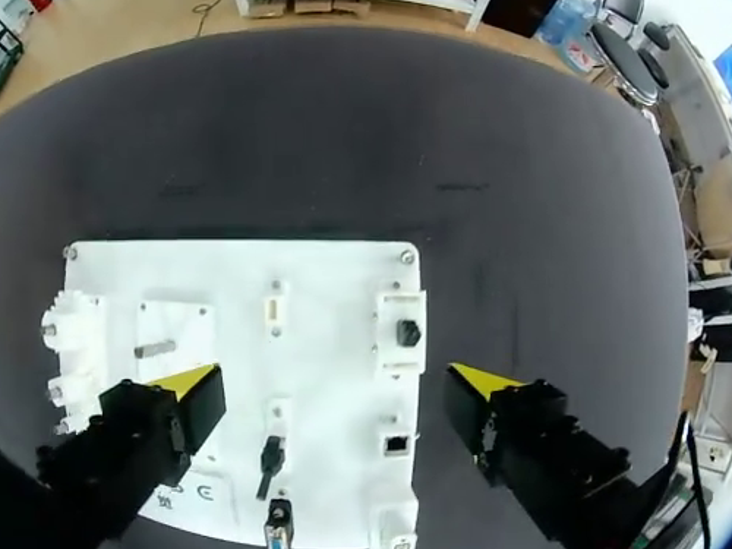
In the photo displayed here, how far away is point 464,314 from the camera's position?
0.713 ft

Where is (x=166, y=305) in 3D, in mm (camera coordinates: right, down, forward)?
(-135, 22, 179)

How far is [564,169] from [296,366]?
29.1 cm

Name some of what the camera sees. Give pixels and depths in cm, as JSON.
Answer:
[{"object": "small square socket", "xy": [397, 442], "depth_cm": 17.6}]

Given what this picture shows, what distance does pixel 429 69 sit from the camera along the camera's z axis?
9.32 inches

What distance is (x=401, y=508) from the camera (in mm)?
160

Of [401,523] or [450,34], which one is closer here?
[401,523]

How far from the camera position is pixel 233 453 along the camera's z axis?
179mm

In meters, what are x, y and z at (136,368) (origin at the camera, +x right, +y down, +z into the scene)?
(-0.167, 0.072, 0.175)

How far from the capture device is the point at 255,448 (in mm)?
182

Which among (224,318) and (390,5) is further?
(390,5)

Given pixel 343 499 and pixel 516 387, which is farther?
pixel 343 499

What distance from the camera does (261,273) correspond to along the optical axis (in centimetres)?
19.5

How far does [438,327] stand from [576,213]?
6.95 inches

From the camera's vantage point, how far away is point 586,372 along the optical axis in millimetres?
227

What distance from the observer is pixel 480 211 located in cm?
22.7

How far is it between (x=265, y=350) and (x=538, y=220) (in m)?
0.24

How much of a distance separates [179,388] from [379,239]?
0.16 meters
